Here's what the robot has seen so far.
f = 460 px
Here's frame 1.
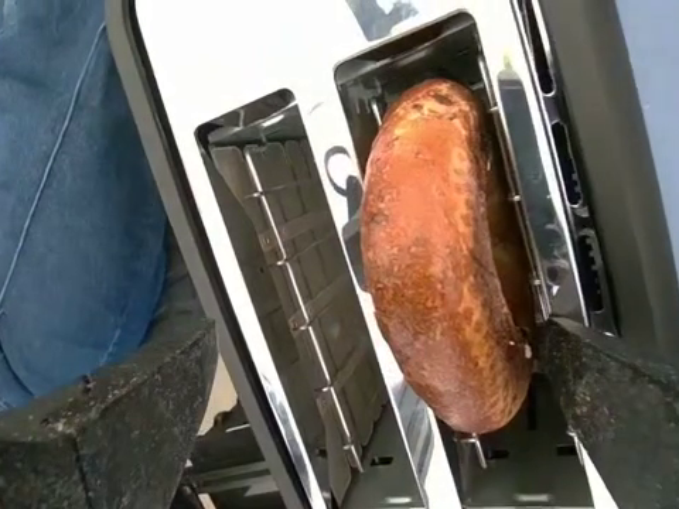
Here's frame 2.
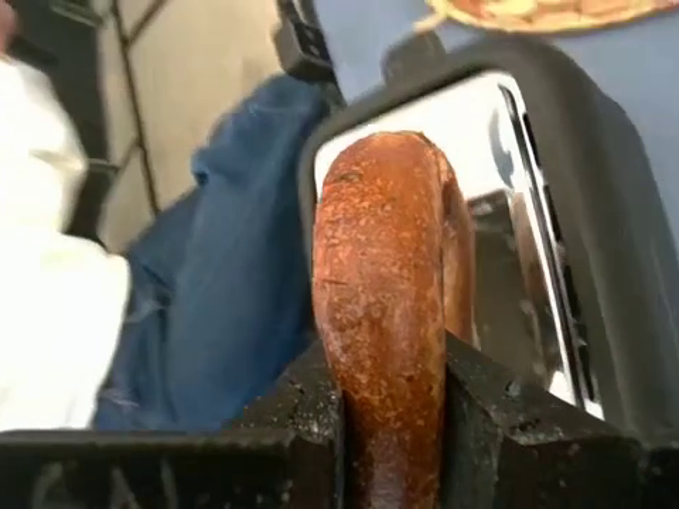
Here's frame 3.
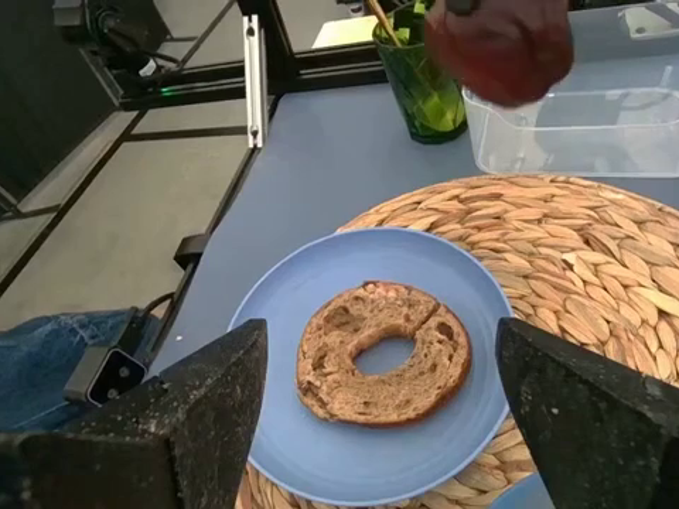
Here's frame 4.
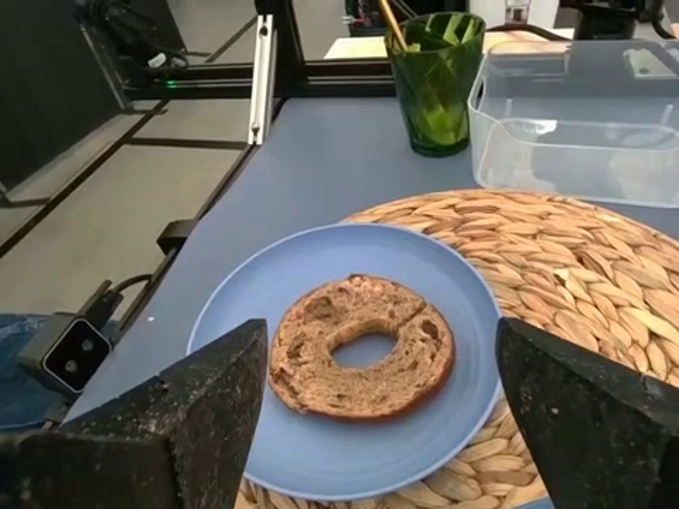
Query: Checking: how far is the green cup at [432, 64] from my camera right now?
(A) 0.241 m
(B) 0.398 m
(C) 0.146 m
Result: (B)
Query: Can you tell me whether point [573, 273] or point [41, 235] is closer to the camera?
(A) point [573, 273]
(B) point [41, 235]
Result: (A)
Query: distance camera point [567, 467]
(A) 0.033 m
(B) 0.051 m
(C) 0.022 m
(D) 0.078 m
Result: (D)
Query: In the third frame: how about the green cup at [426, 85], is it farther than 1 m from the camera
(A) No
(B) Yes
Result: (A)
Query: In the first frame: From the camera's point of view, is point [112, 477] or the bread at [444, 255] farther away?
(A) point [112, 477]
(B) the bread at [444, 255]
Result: (B)
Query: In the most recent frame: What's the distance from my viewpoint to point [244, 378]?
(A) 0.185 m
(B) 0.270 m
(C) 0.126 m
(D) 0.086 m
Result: (D)
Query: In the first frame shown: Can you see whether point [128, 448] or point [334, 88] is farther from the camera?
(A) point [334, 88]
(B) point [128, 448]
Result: (A)
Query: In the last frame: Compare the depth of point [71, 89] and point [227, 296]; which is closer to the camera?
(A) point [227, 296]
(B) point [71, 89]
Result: (A)
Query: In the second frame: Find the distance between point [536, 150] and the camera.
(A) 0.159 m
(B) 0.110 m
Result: (A)
